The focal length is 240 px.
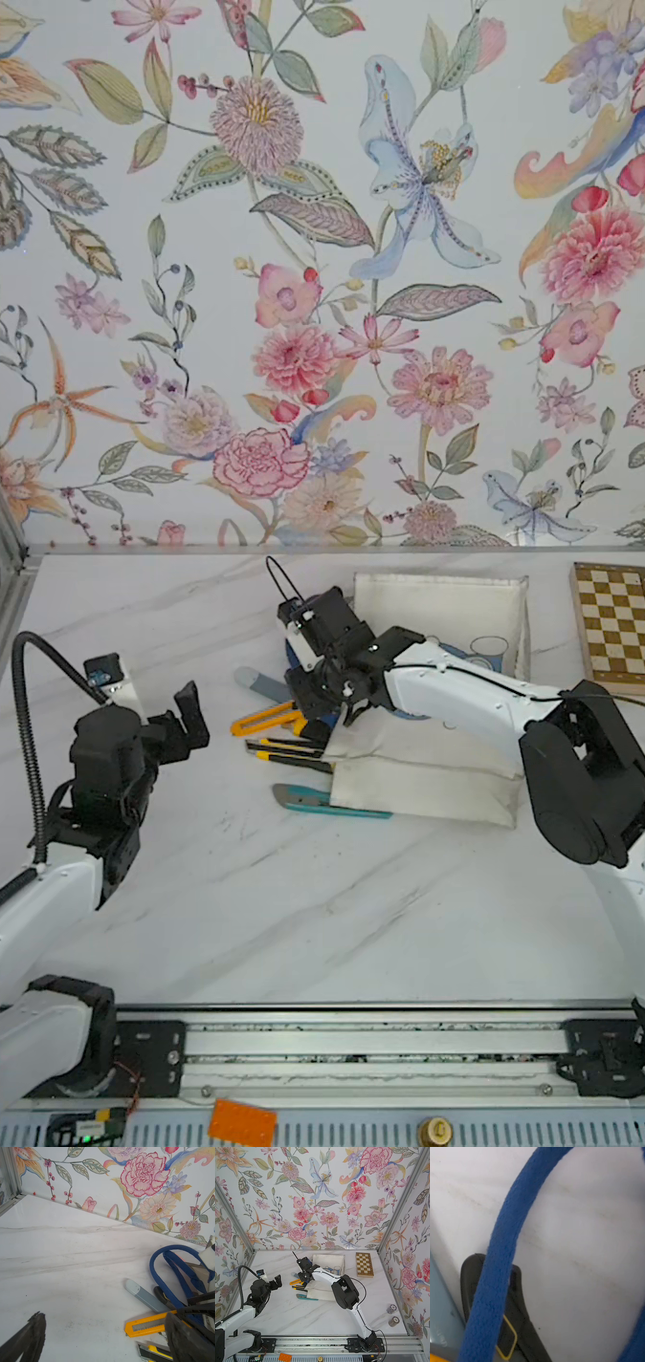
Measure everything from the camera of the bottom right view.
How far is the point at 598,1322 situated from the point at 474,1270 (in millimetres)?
81

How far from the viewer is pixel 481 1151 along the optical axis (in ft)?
0.522

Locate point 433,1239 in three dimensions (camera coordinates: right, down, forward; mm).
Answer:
(-65, -9, 140)

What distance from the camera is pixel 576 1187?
17.3 cm

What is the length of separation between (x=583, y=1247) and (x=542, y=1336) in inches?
2.27

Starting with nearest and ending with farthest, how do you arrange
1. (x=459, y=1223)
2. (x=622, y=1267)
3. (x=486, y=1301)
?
(x=486, y=1301) → (x=459, y=1223) → (x=622, y=1267)

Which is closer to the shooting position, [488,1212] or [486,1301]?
[486,1301]

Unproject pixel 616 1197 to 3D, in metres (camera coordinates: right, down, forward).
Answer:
(0.047, -0.034, 0.179)

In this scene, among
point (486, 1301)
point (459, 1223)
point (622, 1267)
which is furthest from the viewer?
point (622, 1267)

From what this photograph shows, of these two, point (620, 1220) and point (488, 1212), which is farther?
point (620, 1220)

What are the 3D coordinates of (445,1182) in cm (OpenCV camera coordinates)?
(-5.9, -4.4, 14.8)

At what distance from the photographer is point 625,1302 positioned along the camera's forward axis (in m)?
0.168

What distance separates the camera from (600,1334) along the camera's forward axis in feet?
0.526

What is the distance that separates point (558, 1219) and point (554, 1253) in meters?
0.021

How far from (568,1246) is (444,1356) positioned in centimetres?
9.8

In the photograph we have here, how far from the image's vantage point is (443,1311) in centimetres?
12.4

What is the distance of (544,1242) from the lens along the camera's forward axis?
160 mm

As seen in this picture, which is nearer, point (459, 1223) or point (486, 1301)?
point (486, 1301)

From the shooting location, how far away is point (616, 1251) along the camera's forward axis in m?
0.172

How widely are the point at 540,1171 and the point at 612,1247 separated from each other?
0.230 feet

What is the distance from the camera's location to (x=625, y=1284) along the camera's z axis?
0.557ft

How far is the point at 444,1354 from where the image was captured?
12.0 centimetres

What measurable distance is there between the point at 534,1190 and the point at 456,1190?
54 millimetres
